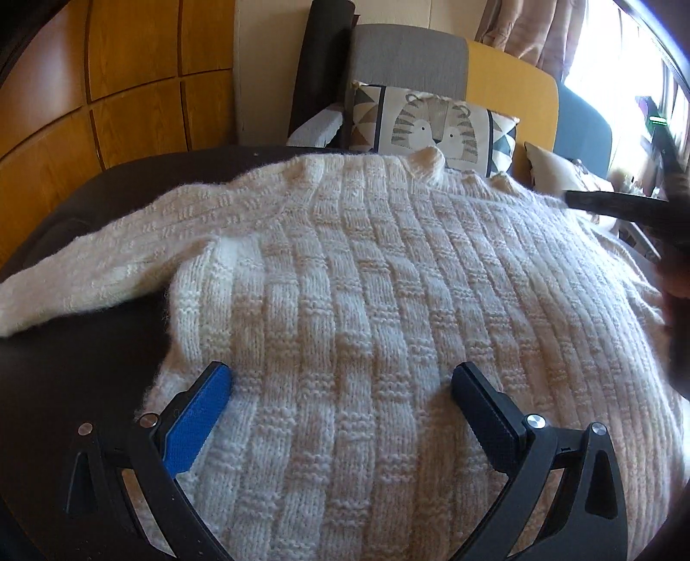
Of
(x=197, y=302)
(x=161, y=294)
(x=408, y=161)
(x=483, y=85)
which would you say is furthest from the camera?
(x=483, y=85)

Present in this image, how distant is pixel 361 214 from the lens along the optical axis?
0.635ft

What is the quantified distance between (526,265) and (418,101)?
0.64 meters

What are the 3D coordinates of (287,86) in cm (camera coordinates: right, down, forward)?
(-21.5, -81.3, 82.3)

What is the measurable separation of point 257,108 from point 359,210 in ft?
3.50

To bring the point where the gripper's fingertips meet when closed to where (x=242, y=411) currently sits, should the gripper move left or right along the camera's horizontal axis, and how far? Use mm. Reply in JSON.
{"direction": "left", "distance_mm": 43}

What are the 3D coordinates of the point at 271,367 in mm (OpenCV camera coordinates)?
(-32, 36, 116)

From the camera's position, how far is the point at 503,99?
56.4cm

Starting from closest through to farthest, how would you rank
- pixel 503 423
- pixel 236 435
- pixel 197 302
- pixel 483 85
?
pixel 503 423, pixel 236 435, pixel 197 302, pixel 483 85

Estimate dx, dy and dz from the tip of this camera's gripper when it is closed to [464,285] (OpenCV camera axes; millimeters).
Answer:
(75, -37, 20)

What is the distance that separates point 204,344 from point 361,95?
29.61 inches

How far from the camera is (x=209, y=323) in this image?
0.12 m

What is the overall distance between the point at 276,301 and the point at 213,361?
4.4cm

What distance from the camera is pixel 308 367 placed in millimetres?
116

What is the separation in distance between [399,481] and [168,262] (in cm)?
18.2

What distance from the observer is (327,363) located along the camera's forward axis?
0.385 ft

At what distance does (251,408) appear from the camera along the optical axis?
10.4 cm

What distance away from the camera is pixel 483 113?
1.824 feet

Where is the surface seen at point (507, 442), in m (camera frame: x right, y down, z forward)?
(0.052, 0.047, 0.061)

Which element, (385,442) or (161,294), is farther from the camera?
(161,294)

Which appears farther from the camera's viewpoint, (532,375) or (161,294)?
(161,294)

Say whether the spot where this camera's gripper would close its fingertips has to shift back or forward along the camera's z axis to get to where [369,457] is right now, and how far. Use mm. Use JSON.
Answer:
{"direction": "back", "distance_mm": 39}

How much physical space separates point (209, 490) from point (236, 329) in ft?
0.26

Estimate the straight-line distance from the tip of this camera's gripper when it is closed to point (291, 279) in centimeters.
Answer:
5.0

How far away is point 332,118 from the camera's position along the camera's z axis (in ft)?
1.84

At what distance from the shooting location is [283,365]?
4.60 inches
